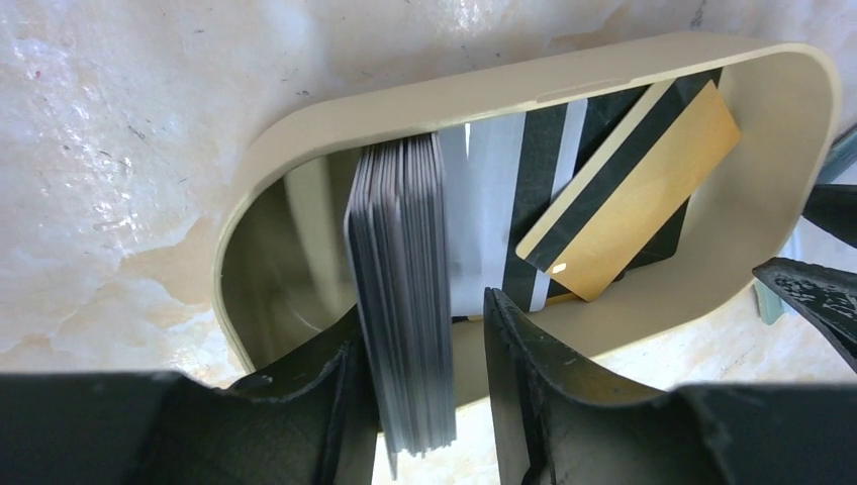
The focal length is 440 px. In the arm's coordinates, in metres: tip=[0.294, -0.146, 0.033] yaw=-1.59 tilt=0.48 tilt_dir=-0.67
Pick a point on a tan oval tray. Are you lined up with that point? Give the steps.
Tan oval tray: pixel (627, 71)
Where the gripper would land: (418, 267)
Offset right in the picture ~ 0.048 m
Offset up in the picture ~ 0.074 m
Picture right, in the arm's axes = (cos(yaw), sin(yaw)) = (cos(-1.59), sin(-1.59)) = (-0.019, -1.000)
Picture up, in the arm's axes = (-sin(yaw), cos(yaw)) = (1.000, -0.019)
Move = offset right * picture right + offset up * picture up = 0.048 * (-0.019, -1.000) + 0.074 * (1.000, -0.019) = (0.073, -0.049) m
Target = tip + move = (0.294, -0.146) + (0.073, -0.049) = (0.367, -0.195) m
Length of the move = sqrt(0.073**2 + (-0.049)**2) = 0.088 m
Lined up (within 0.02 m)? 0.088 >= 0.02, so no
